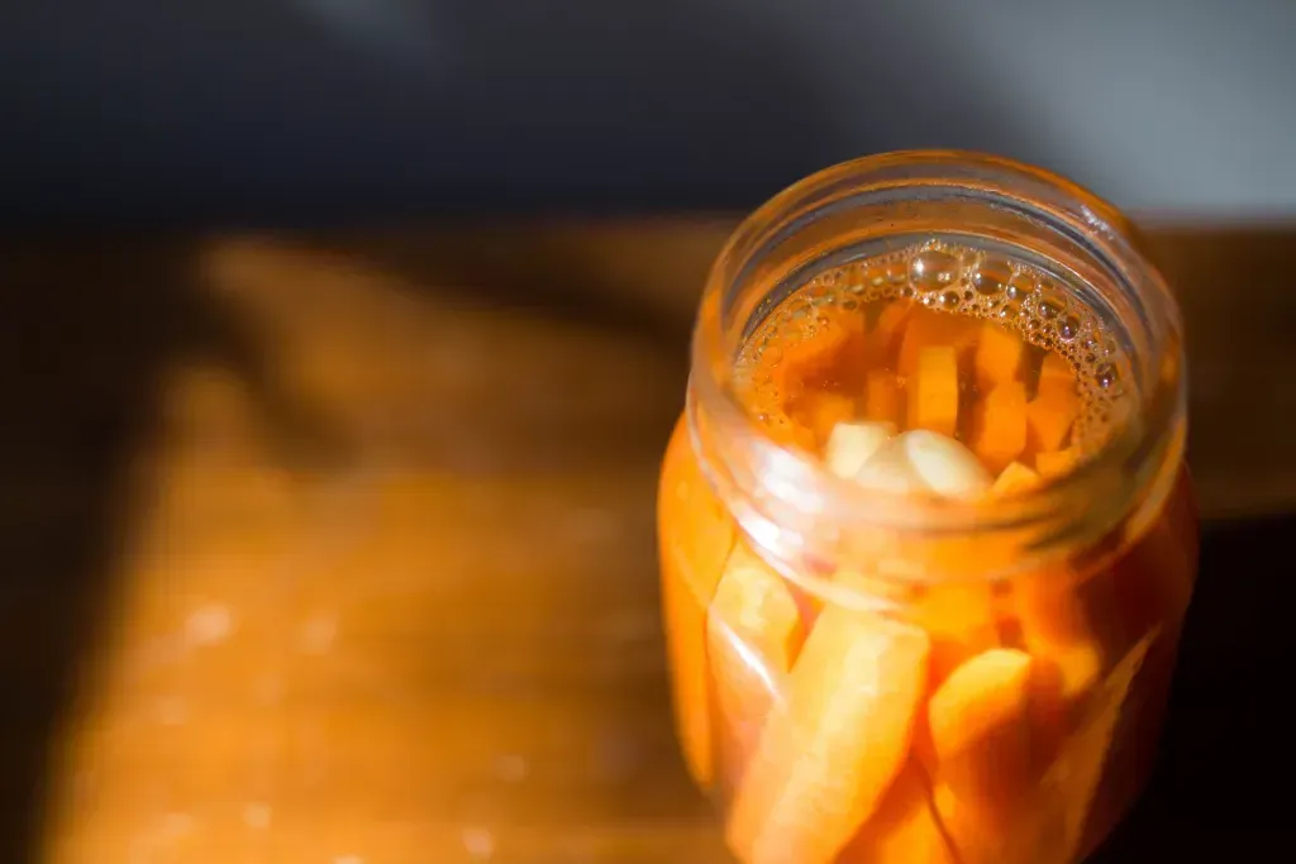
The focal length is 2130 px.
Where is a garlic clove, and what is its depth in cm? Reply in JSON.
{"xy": [946, 466], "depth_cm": 32.5}
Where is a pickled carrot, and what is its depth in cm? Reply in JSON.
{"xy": [691, 591], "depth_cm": 34.2}
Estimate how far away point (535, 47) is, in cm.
47.4
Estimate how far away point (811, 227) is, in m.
0.358
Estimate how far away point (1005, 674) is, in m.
0.312
